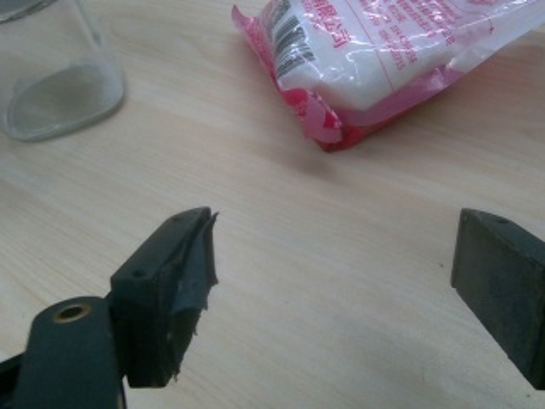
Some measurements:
Question: Which is nearer in depth, point (484, 297) or point (346, 321)?
Answer: point (484, 297)

Question: Where along the depth axis is point (499, 200), counting from the camera in millimeters?
Answer: around 158 millimetres

Question: Point (290, 34) further away than point (401, 346)?
Answer: yes

Question: What is the direct line distance between point (499, 200) and point (401, 346) in millimeters?
Answer: around 82 millimetres

Question: How far is point (418, 28) from where the picture was taken in millimeters?
Answer: around 148 millimetres

Question: Camera-to-point (458, 311) range in millimeters?
Answer: around 134 millimetres

